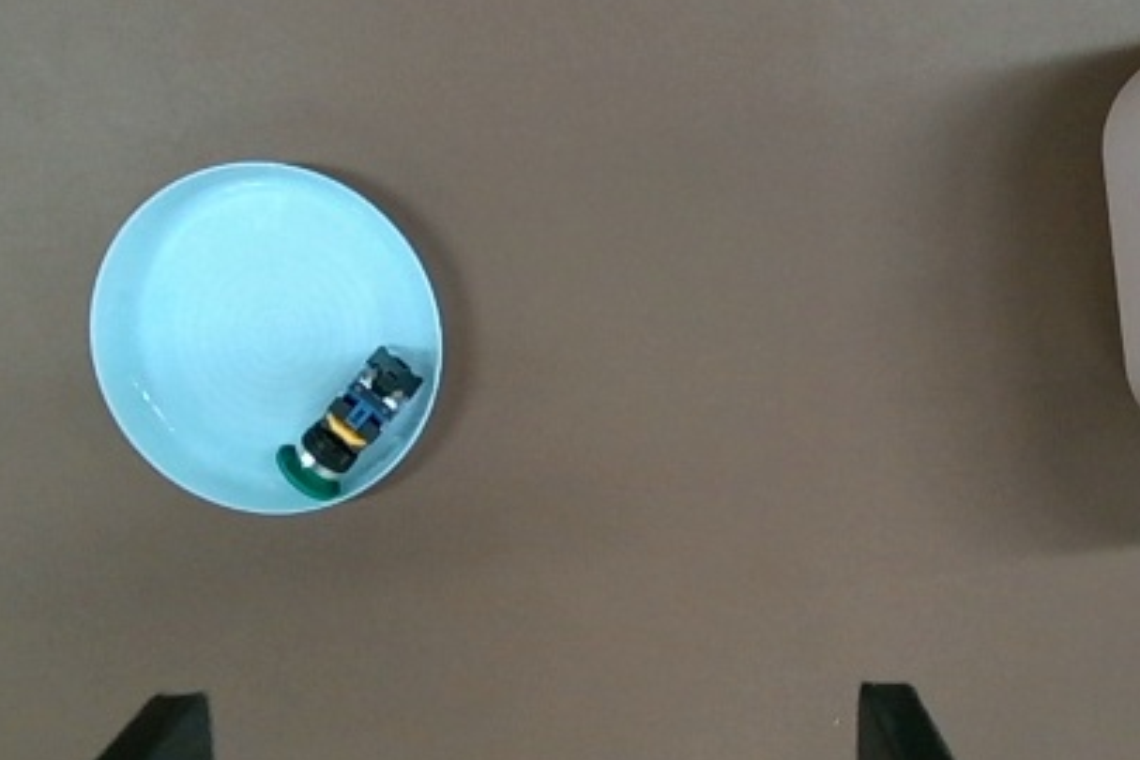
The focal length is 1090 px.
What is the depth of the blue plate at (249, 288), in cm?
57.5
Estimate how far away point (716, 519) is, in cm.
58.0
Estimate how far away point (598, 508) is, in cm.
58.3
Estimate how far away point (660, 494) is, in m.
0.58
